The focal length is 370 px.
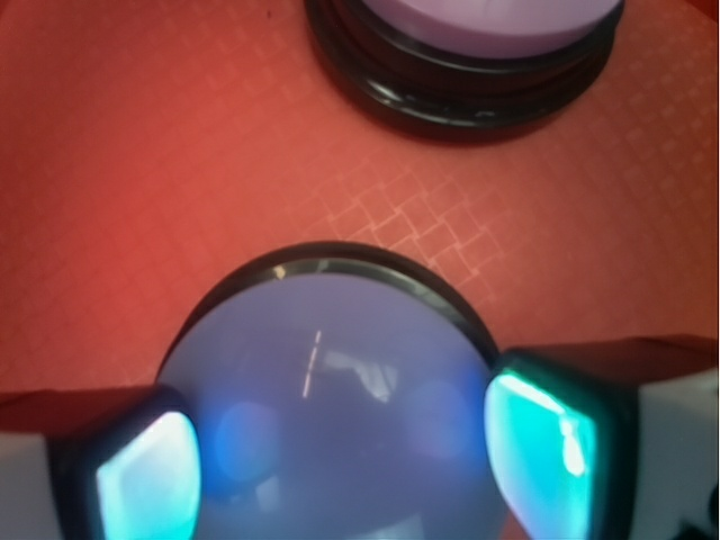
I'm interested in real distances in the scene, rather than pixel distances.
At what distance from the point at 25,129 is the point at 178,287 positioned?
0.07 meters

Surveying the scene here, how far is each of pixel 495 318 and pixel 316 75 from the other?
82 millimetres

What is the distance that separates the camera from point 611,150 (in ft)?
0.32

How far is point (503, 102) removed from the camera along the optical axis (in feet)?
0.29

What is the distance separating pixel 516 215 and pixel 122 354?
0.11 m

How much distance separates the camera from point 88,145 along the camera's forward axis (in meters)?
0.10

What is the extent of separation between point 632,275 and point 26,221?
0.570ft

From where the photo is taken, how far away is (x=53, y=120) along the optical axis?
0.340 ft

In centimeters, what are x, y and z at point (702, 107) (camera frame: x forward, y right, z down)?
(9.9, 11.1, -5.2)

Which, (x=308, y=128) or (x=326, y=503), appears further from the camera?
(x=308, y=128)

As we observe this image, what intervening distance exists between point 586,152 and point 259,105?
3.62 inches

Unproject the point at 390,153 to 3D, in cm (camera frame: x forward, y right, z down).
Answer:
(10.0, 1.3, -3.3)

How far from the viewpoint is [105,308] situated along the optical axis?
0.10 m

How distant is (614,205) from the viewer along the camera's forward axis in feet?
0.32

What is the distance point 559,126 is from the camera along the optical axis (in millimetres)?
99

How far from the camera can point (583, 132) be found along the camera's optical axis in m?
0.10

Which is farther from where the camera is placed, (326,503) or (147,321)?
(147,321)

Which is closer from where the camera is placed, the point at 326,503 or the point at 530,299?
the point at 326,503

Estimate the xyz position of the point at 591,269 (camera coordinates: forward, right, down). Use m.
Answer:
(0.097, 0.067, -0.002)

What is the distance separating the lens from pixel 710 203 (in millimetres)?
97

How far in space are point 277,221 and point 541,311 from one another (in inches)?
2.94
